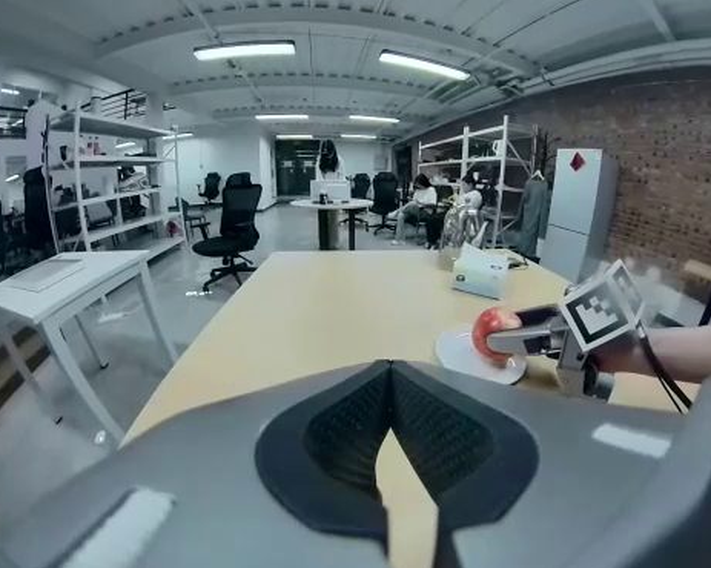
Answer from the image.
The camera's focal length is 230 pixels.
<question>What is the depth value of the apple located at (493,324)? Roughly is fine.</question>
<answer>approximately 30 centimeters</answer>
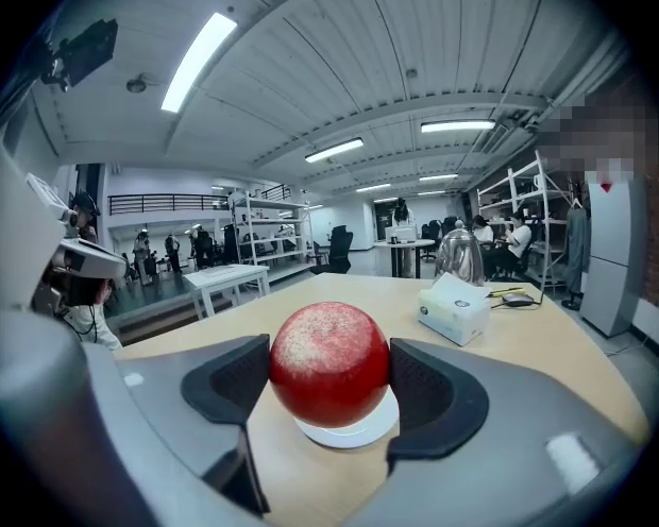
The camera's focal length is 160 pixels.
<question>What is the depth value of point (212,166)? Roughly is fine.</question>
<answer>approximately 249 centimeters</answer>
